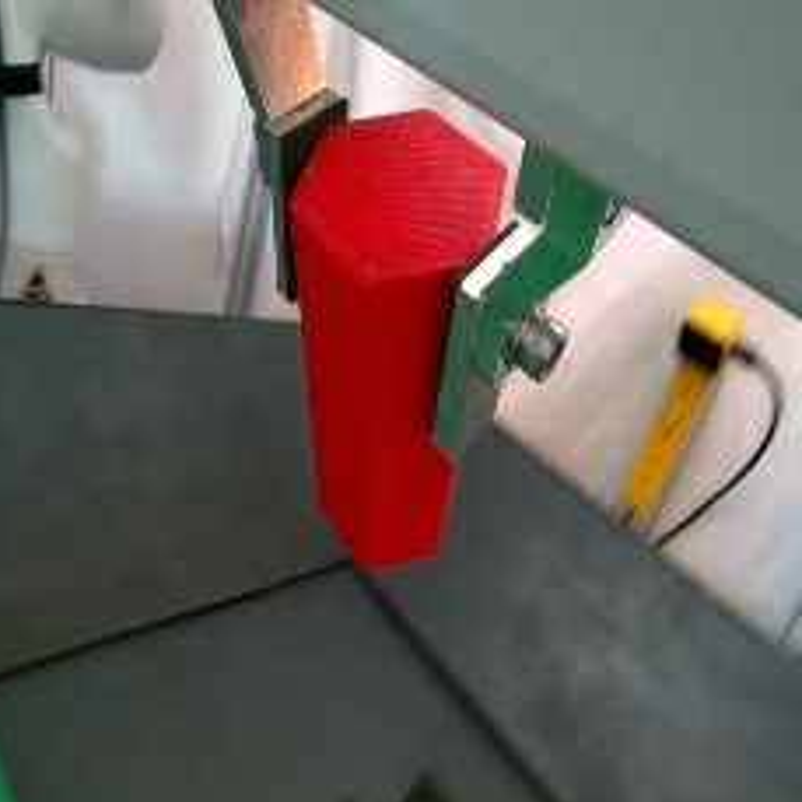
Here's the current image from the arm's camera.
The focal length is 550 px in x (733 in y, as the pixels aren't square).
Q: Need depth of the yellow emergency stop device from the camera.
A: About 499 mm.
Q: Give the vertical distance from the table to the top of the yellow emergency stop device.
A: About 317 mm.
